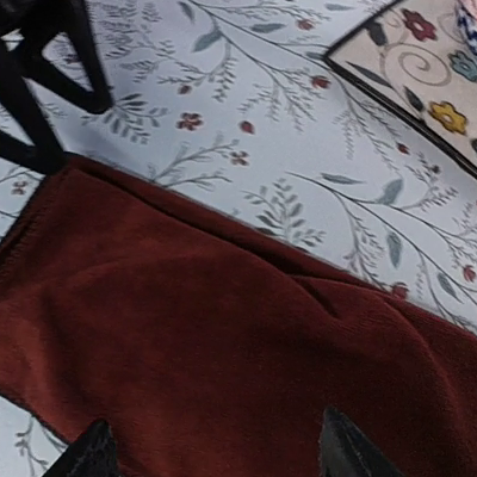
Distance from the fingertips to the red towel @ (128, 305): 12.1 centimeters.
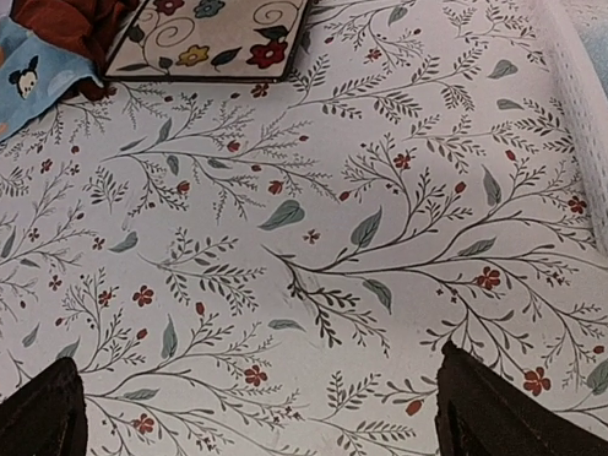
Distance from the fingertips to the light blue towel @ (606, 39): 31.2 centimeters.
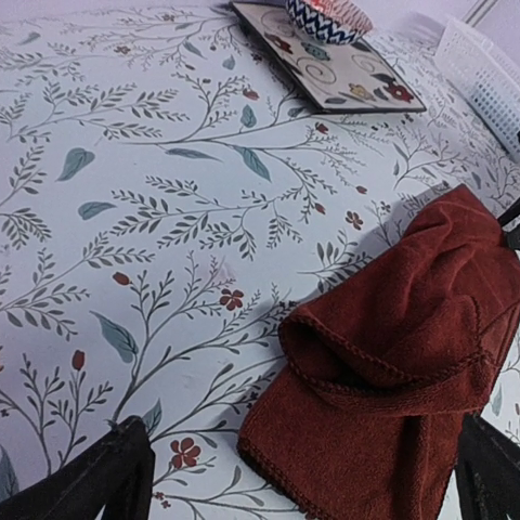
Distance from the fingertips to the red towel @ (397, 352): 11.6 centimeters.
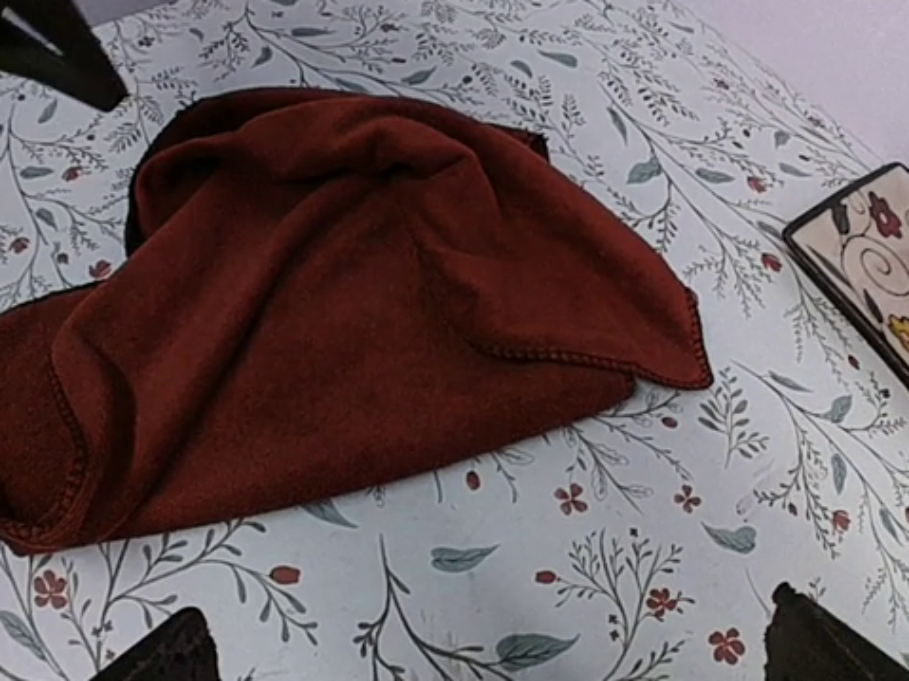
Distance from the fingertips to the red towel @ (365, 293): 21.5 centimeters.
